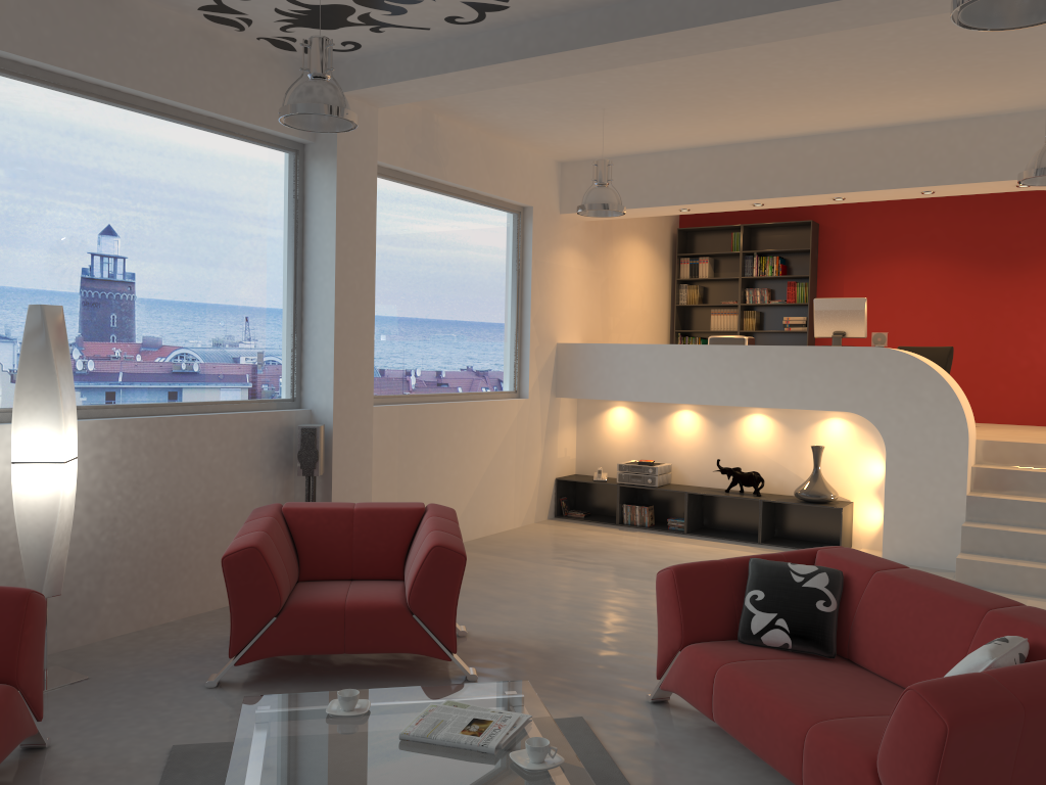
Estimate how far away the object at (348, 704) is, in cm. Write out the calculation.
Edges: (326, 707), (370, 706)
Real size ≈ 15.7 cm
Size in pixels = √((370 − 326)² + (707 − 706)²) = 44 px
Focal length ≈ 910 px
Distance = focal length × real size ÷ size in pixels = 910 × 15.7 ÷ 44 = 324.7 cm
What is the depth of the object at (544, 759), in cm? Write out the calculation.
Edges: (509, 756), (562, 756)
Real size ≈ 17.0 cm
Size in pixels = 562 − 509 = 53 px
Distance = focal length × real size ÷ size in pixels = 910 × 17.0 ÷ 53 = 291.9 cm
